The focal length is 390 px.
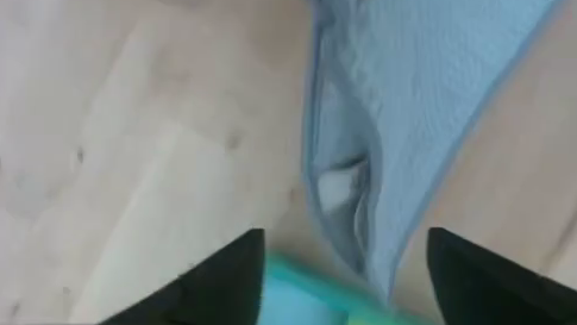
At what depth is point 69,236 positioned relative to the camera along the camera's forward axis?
0.842 feet

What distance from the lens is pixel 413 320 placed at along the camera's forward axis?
26.3 cm

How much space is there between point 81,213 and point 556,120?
32.9cm

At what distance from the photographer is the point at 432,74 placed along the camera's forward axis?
0.243 meters

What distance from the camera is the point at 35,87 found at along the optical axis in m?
0.250

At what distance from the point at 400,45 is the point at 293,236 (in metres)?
0.142

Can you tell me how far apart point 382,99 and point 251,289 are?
0.179 m

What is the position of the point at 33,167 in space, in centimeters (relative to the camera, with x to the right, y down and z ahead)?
(-16.0, 0.3, 25.3)

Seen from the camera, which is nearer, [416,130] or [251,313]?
[251,313]

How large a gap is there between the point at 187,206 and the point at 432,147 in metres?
0.165

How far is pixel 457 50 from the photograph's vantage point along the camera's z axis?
0.800 ft

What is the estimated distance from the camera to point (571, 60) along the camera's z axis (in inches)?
10.15

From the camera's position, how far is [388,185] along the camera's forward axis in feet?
0.788

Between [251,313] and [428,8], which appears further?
[428,8]

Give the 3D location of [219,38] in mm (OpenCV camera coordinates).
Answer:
(-43, -78, 251)

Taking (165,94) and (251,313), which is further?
(165,94)

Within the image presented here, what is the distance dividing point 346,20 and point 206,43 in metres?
0.089

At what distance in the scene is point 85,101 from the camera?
251 mm

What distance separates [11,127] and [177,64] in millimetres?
110

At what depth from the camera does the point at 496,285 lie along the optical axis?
6.9cm

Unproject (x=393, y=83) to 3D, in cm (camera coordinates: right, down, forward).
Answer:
(6.6, -4.9, 24.1)
